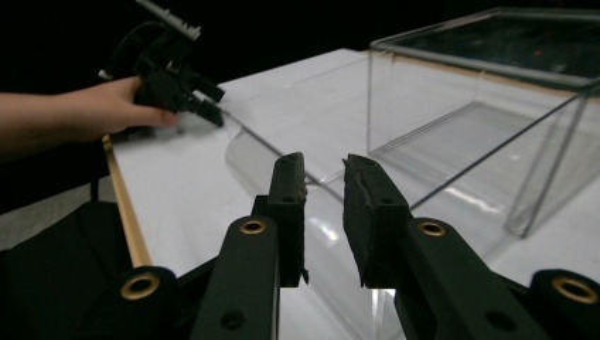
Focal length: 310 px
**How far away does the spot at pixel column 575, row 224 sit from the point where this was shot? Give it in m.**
0.222 metres

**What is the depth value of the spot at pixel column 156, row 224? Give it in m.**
0.269 metres

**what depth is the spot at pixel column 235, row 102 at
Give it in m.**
0.494 metres

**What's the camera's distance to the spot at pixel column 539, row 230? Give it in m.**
0.221 metres

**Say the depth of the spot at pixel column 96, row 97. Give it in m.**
0.369 metres

